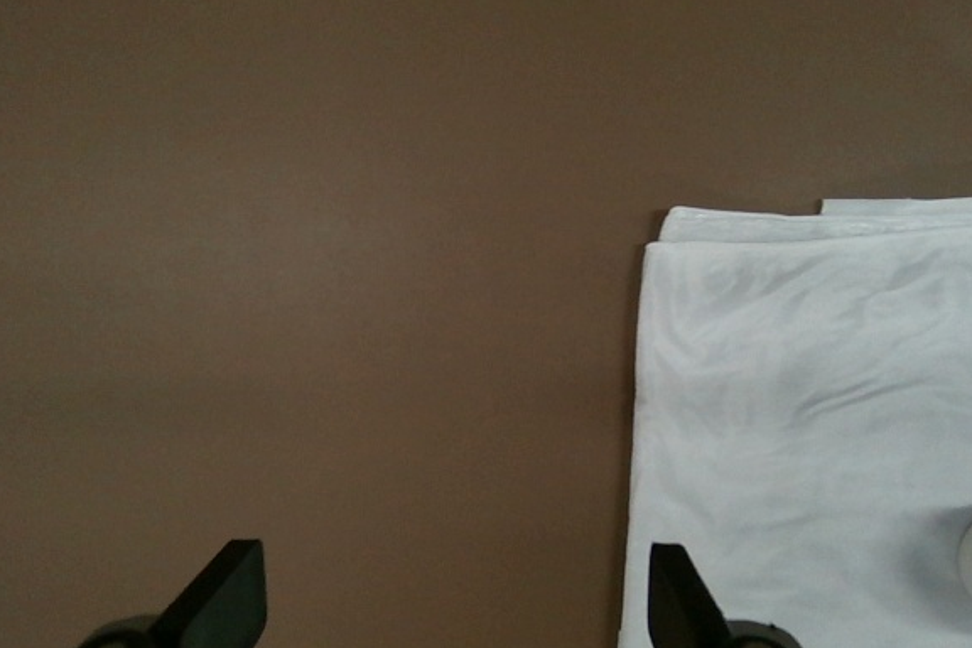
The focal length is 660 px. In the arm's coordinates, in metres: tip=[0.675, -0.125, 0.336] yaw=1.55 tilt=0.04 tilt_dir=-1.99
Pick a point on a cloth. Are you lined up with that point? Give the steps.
Cloth: at (831, 432)
Where the gripper would land: (500, 386)
Offset right in the picture ≈ 0.250 m
Offset up in the picture ≈ -0.037 m
Picture right, in the arm's axes = (cos(yaw), sin(yaw)) = (cos(1.55), sin(1.55)) = (0.021, 1.000)
Picture up, in the arm's axes = (-sin(yaw), cos(yaw)) = (-1.000, 0.021)
Move = offset right × picture right + offset up × picture up = 0.250 × (0.021, 1.000) + (-0.037) × (-1.000, 0.021) = (0.042, 0.249) m
New position = tip + move = (0.675, -0.125) + (0.042, 0.249) = (0.717, 0.124) m
Distance to move = √(0.042² + 0.249²) = 0.253 m
Lined up (within 0.02 m)? 0.253 ≥ 0.02, so no
